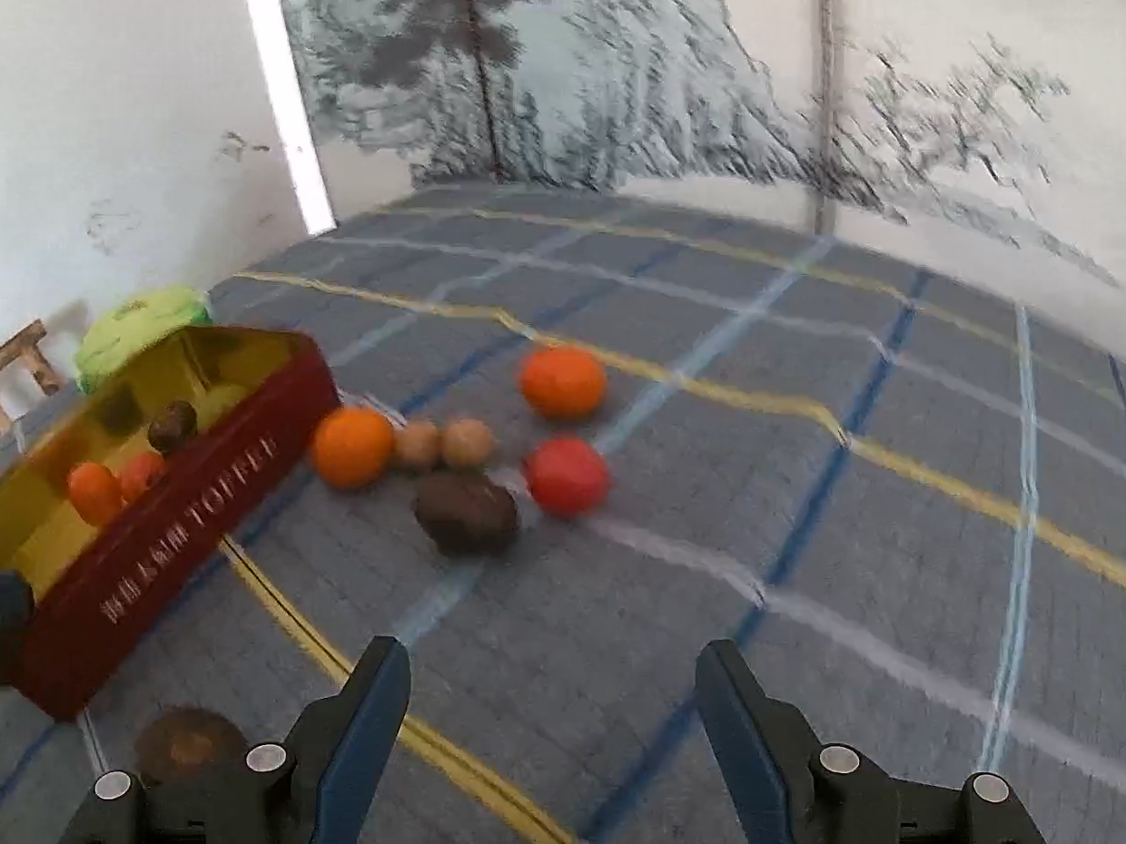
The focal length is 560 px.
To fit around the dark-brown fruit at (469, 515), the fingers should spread 38 mm.
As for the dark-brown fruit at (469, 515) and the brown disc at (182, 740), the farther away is the dark-brown fruit.
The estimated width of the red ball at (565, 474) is 30 mm.
